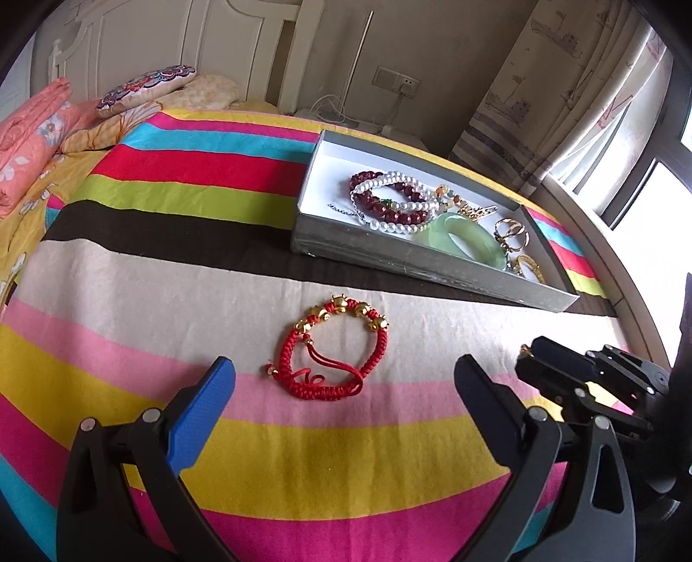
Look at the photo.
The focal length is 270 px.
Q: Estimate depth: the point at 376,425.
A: 4.6 inches
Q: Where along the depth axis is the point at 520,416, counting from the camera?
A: 2.5 inches
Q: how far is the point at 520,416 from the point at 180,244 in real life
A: 7.9 inches
